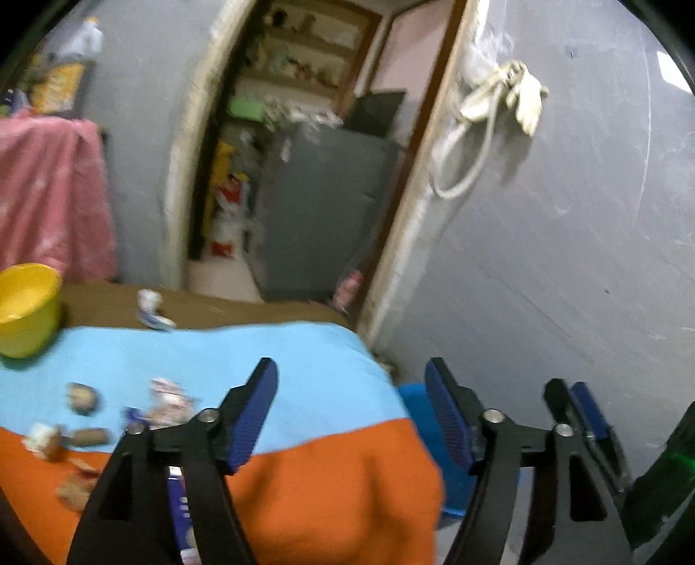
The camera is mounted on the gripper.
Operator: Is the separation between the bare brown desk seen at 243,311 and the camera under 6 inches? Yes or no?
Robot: No.
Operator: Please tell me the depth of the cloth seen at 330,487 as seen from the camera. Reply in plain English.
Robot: From the viewpoint of this photo, the cloth seen at 330,487 is 6.2 inches away.
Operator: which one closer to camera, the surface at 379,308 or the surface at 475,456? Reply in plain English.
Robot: The surface at 379,308 and the surface at 475,456 differ in depth, and the closer of them is the surface at 475,456.
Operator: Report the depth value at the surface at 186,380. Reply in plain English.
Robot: The surface at 186,380 appears at a camera distance of 8.4 inches.
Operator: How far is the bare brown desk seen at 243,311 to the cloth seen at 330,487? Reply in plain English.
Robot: Between the bare brown desk seen at 243,311 and the cloth seen at 330,487, the distance is 9.0 inches.
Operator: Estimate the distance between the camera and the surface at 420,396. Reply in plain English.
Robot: The distance between the lens and the surface at 420,396 is 17.1 inches.
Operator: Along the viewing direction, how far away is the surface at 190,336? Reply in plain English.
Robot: From where the picture was taken, the surface at 190,336 is about 9.9 inches away.
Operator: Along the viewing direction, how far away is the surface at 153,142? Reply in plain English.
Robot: The estimated depth of the surface at 153,142 from the camera is 16.9 inches.
